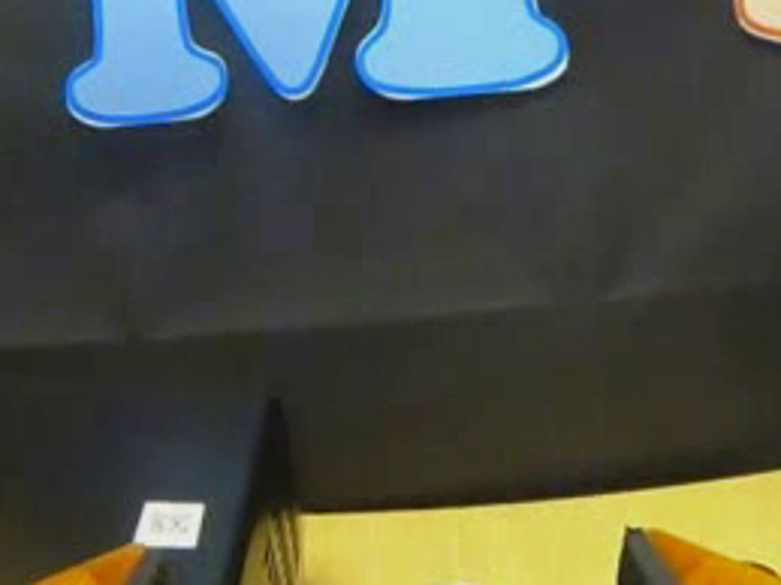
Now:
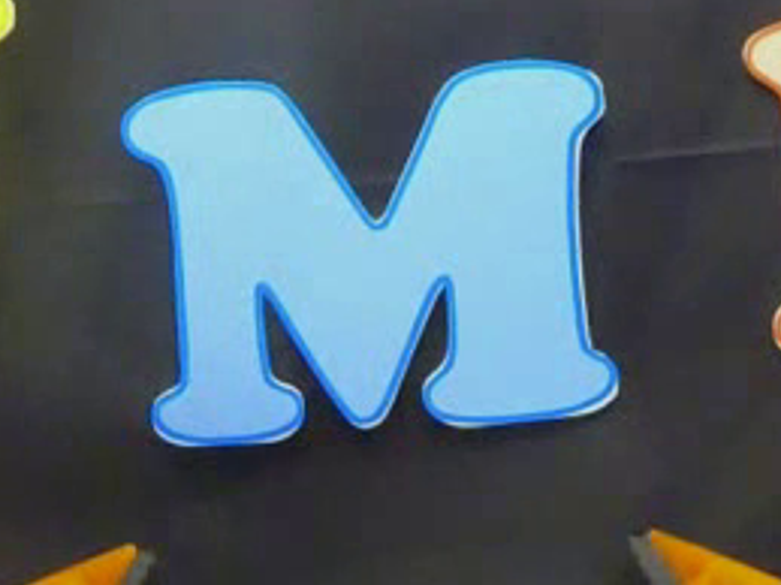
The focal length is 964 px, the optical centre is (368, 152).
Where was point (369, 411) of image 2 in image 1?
[297, 80]
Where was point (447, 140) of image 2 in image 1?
out of view
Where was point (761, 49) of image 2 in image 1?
out of view
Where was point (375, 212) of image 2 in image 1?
out of view
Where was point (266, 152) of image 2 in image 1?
out of view
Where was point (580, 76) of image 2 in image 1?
out of view
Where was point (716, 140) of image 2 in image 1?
out of view
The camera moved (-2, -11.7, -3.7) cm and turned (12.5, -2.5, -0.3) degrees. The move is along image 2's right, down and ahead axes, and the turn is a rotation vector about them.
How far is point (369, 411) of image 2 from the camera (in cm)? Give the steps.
In image 1: (297, 80)
Lens distortion: too large to triangulate
Depth by eye ≈ 63.0 cm
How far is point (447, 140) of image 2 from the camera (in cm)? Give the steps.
In image 1: out of view, so can't triangulate
Depth by eye ≈ 64.7 cm
